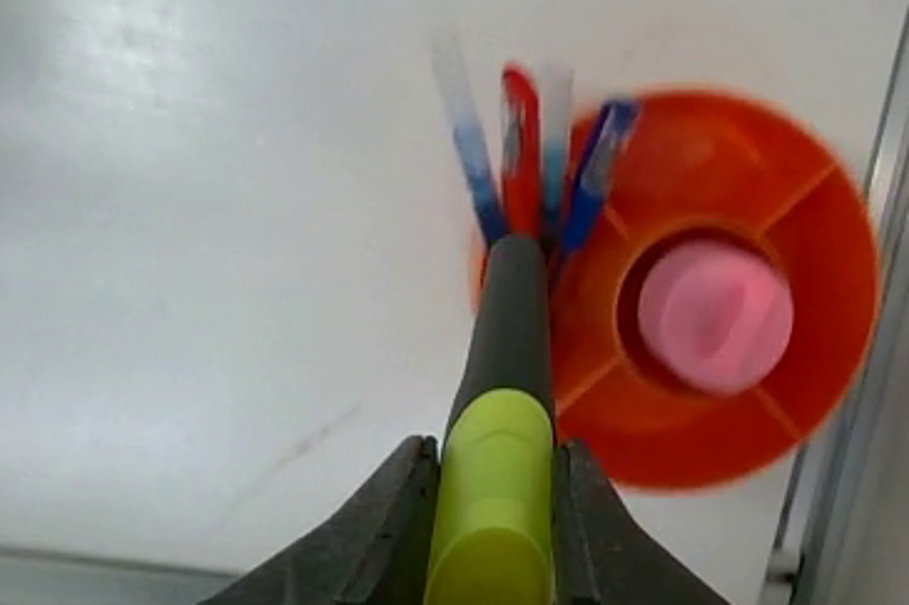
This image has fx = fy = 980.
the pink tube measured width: 5 cm
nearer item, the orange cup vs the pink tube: the pink tube
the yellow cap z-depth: 10 cm
